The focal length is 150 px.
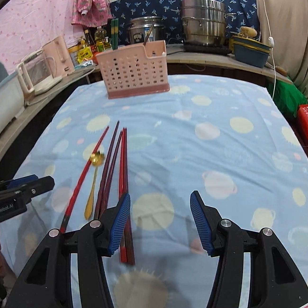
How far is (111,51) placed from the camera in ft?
0.974

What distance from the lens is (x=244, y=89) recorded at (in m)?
0.369

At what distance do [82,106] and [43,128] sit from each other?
0.376m

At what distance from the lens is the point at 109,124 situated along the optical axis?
0.315m

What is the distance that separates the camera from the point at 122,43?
103.6 centimetres

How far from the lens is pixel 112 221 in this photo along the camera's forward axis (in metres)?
0.077

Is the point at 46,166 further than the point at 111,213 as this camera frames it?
Yes

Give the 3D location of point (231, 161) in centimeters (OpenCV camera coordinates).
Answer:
(11.8, 1.1, 20.3)

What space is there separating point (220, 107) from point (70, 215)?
0.363 metres

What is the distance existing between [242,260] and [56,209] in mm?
250

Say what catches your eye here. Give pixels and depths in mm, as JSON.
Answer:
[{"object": "yellow packet", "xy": [83, 56], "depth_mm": 744}]

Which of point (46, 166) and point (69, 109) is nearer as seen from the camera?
point (46, 166)

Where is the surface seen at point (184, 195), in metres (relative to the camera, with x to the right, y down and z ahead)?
(0.039, 0.054, 0.181)

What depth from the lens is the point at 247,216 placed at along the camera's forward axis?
0.145m

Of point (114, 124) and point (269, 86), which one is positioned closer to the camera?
point (114, 124)

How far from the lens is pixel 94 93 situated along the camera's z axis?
470mm

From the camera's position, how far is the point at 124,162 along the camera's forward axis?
23.0cm

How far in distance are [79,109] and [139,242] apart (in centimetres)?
41.5
